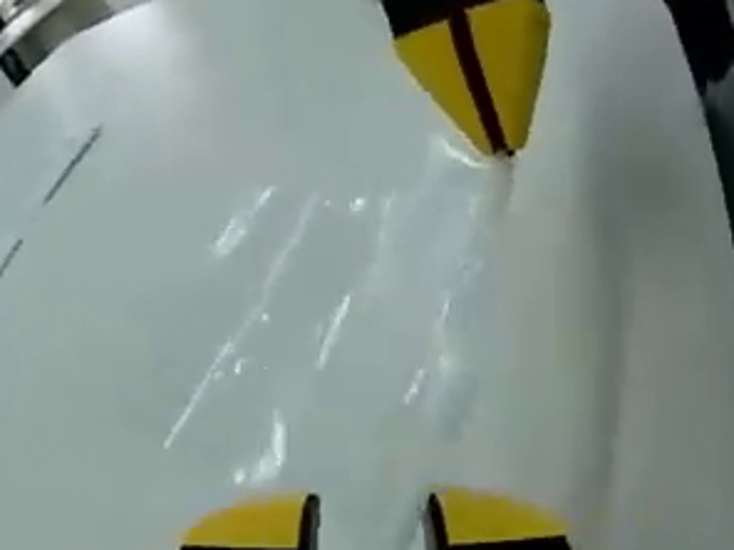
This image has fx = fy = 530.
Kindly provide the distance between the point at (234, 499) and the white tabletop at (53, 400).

about 16.8 cm

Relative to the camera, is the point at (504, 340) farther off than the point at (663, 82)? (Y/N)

N

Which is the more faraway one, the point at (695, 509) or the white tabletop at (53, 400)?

the white tabletop at (53, 400)

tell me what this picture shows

it's a close view from a gripper over a glossy, pale surface with bright streaks on it, with a yellow and black pointed piece touching or hovering near it at the top.

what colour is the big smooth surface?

it's a pale greyish white.

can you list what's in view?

there's a shiny pale surface with some streaks and dark line marks on it, a pointed piece at the top, and two gripper tips along the bottom edge.

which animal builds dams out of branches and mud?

beavers build dams out of branches and mud.

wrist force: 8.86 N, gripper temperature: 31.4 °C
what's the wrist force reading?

8.86 N

